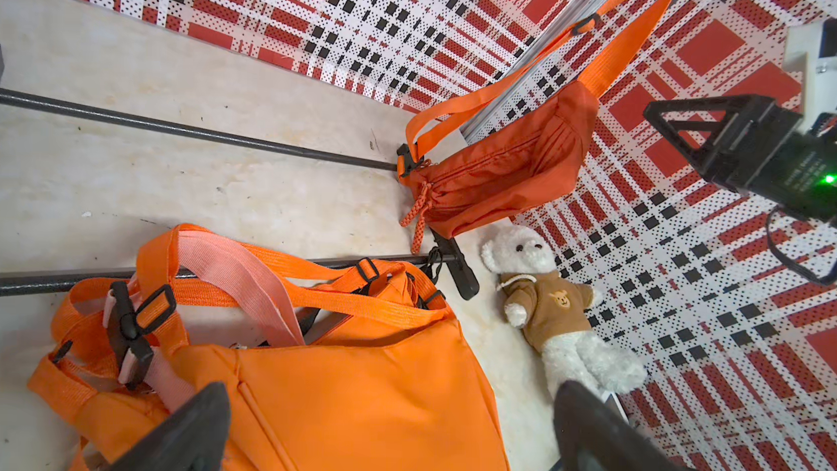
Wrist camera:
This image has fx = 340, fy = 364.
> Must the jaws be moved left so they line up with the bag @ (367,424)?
yes
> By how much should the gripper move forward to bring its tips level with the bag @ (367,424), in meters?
about 0.097 m
